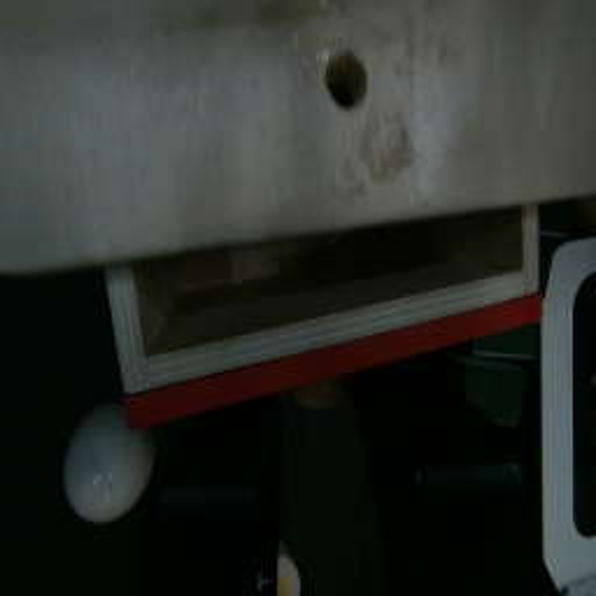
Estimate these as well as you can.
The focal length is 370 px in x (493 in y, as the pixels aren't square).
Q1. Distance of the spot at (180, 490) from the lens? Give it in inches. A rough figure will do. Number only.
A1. 3

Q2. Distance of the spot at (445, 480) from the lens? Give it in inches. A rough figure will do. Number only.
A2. 3

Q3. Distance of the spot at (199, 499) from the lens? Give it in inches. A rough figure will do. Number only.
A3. 3

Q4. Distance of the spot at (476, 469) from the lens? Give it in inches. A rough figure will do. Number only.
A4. 3

